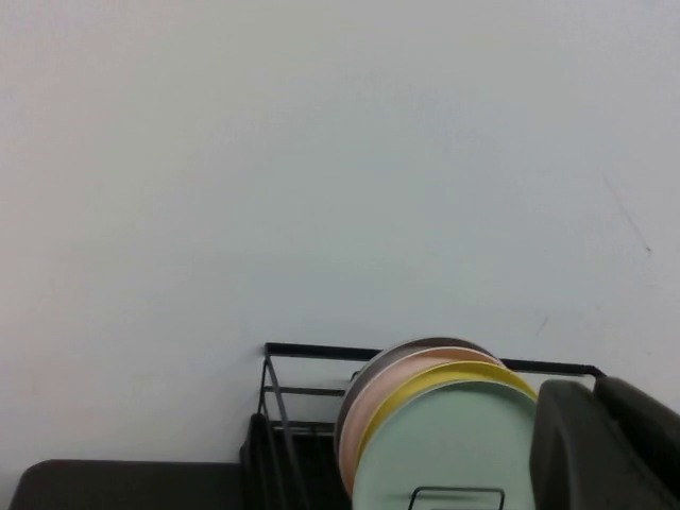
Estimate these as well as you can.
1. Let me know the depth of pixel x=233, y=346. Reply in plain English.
Depth: 0.733 m.
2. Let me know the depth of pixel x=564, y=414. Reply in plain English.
Depth: 0.097 m.
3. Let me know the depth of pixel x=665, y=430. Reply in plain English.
Depth: 0.091 m.
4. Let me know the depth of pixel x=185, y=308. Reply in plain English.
Depth: 0.704 m.
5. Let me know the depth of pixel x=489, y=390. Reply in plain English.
Depth: 0.575 m.
